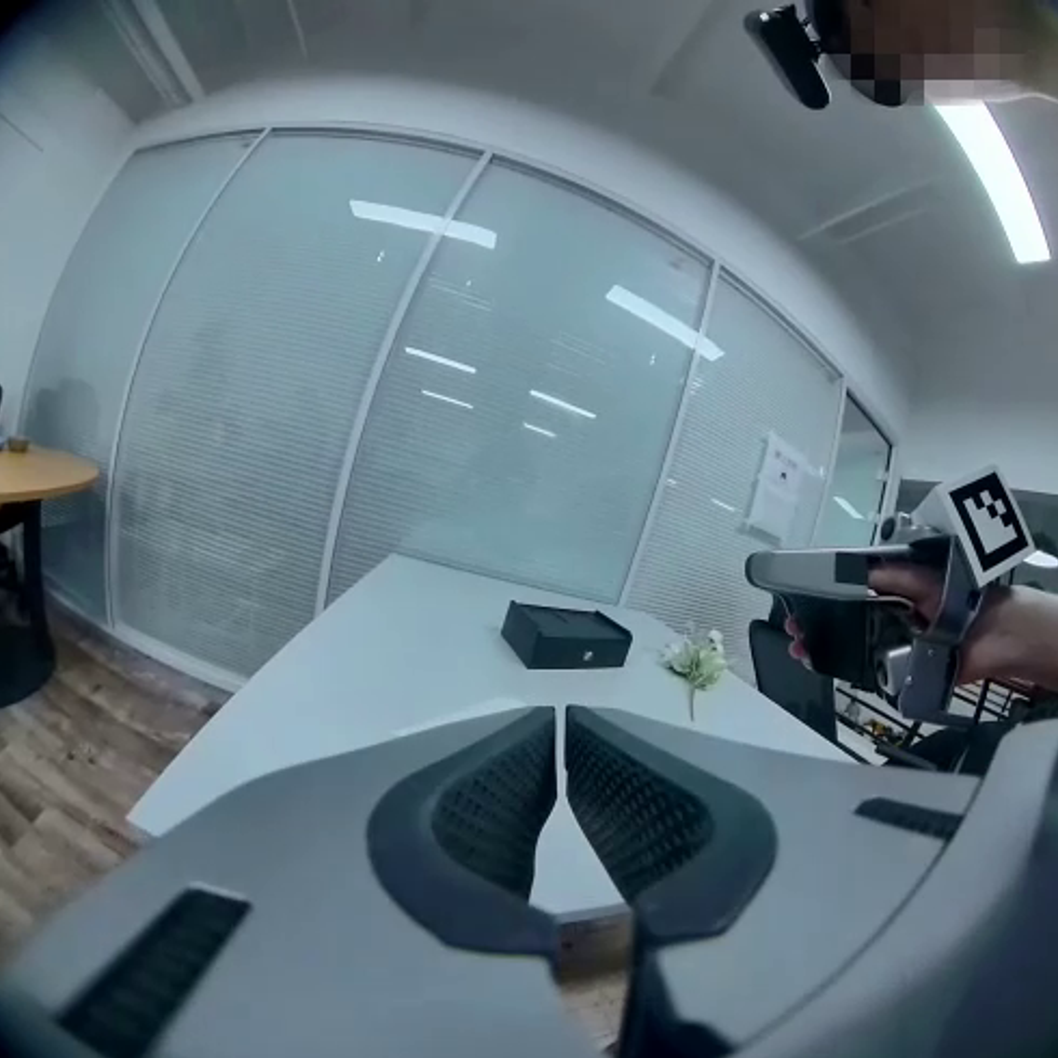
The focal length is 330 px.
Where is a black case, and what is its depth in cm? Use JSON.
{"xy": [566, 635], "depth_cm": 62.8}
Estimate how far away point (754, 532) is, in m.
1.588
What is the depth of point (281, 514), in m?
0.941
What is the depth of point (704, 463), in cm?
141.7
